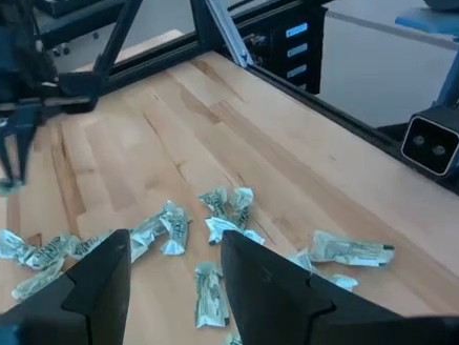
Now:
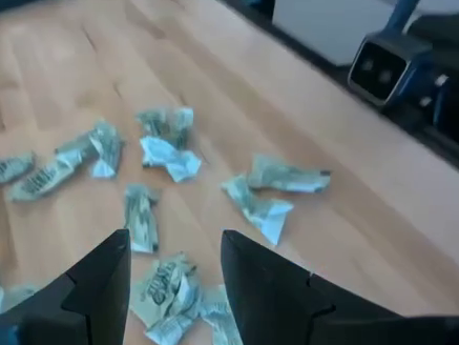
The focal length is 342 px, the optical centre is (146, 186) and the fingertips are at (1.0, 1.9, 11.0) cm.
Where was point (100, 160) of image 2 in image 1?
[170, 238]
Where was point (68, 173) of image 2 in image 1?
[143, 251]
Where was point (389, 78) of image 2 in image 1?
[443, 152]
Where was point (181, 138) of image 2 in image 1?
[243, 216]
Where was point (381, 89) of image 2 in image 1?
[437, 163]
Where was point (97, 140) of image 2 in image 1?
[166, 220]
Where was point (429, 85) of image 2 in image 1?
out of view
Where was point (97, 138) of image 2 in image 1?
[166, 218]
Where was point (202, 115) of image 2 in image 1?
[261, 194]
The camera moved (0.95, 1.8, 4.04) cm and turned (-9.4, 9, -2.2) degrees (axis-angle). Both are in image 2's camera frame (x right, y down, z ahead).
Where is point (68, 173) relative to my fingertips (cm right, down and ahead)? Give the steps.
In image 1: (143, 251)
Lens distortion: small
Without the rotation = (143, 251) rotated by (9.4, -9, 2.2) degrees = (88, 193)
Shift in x = 88 - 68 = 20 px
Pixels from centre = 88 - 146 = -58 px
Depth = (focal length × move right - pixels from centre × move ahead) / shift = (342 × 0.95 - (-58) × 4.04) / 20 = (324.9 - (-234.32)) / 20 = 559.22 / 20 = 28.0 cm
Right of the camera = (x - centre x) × depth / focal length = (68 - 146) × 28.0 / 342 = -6.4 cm
Down from the camera = (y - centre y) × depth / focal length = (173 - 186) × 28.0 / 342 = -1.1 cm
Offset = (right, down, depth) - fingertips = (-6.4, -1.1, 28.0) - (1.0, 1.9, 11.0) = (-7.4, -3.0, 17.0) cm
Would the fingertips close on that exact spot? no
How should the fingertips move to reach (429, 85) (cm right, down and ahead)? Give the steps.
In image 1: out of view, so can't triangulate
Estimated depth ≈ 25.2 cm
Right of the camera ≈ 21.2 cm
Down from the camera ≈ -7.5 cm
Offset = (right, down, depth) - fingertips = (21.2, -7.5, 25.2) - (1.0, 1.9, 11.0) = (20.2, -9.4, 14.2) cm
Would the fingertips close on that exact spot? no
